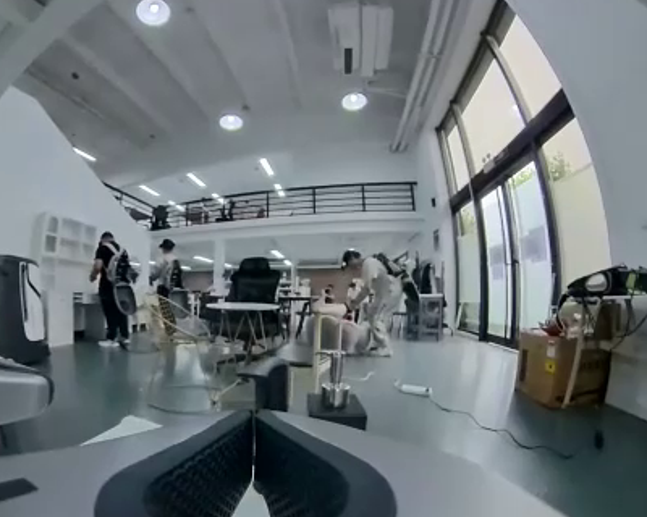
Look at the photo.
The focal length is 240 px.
From where the picture was taken, the spot at pixel (233,374) is about 1.93 metres away.
The distance between the lens and the spot at pixel (91,340) is 2.41 metres.
Along the camera's viewing axis, the spot at pixel (60,149) is 2.28 metres out.
The spot at pixel (401,407) is at a depth of 1.47 metres.
The camera depth at the spot at pixel (367,214) is 5.87 metres.
The spot at pixel (311,123) has a depth from the camera of 6.14 metres.
